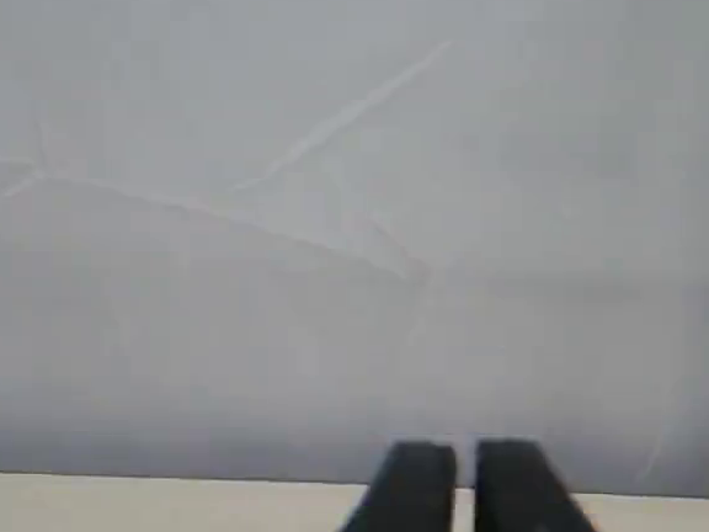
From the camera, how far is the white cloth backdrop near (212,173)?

69.7 cm

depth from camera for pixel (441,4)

66.6 cm

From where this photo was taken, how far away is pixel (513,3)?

66.5 cm

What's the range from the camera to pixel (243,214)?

70.4 cm

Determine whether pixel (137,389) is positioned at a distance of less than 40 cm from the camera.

No

